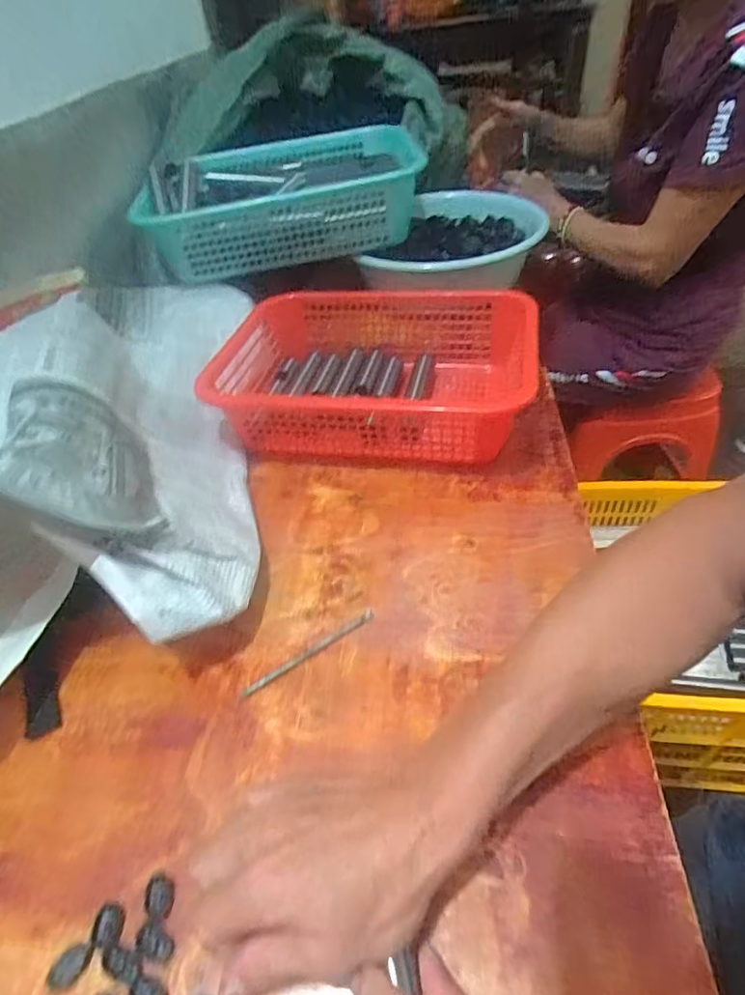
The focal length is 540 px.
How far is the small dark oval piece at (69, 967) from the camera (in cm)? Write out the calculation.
Endpoints: (87, 943), (52, 991)
True size: about 3.2 cm
Size in the image = sqrt((87 - 52)^2 + (991 - 943)^2) = 59 px
Distance from the camera = focal length * true size / size in the image = 540 * 3.2 / 59 = 29.3 cm
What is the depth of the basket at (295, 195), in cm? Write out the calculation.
Endpoints: (127, 221), (427, 163)
True size: about 41.8 cm
Size in the image = sqrt((427 - 127)^2 + (221 - 163)^2) = 306 px
Distance from the camera = focal length * true size / size in the image = 540 * 41.8 / 306 = 73.8 cm
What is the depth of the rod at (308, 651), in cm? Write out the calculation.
Endpoints: (242, 696), (372, 614)
True size: about 11.8 cm
Size in the image = sqrt((372 - 242)^2 + (696 - 614)^2) = 154 px
Distance from the camera = focal length * true size / size in the image = 540 * 11.8 / 154 = 41.4 cm
